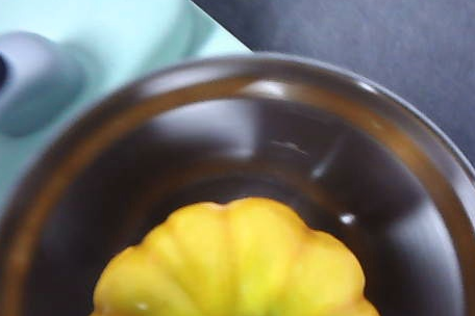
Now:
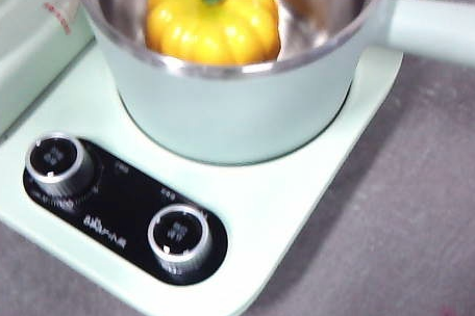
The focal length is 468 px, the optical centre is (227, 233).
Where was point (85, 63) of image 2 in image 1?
hidden
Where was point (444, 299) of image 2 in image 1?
out of view
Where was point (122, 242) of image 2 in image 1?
out of view
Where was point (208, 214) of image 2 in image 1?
out of view
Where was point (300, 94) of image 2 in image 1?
out of view
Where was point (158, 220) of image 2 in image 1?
out of view
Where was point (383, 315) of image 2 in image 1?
out of view
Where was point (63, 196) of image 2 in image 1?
out of view
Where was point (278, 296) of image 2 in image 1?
out of view
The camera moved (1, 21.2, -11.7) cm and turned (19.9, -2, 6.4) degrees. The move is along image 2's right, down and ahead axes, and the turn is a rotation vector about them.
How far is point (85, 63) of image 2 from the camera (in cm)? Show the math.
Match in image 1: hidden, so can't triangulate
Depth ≈ 31.3 cm
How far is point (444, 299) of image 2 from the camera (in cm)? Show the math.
Match in image 1: out of view, so can't triangulate
Depth ≈ 30.7 cm
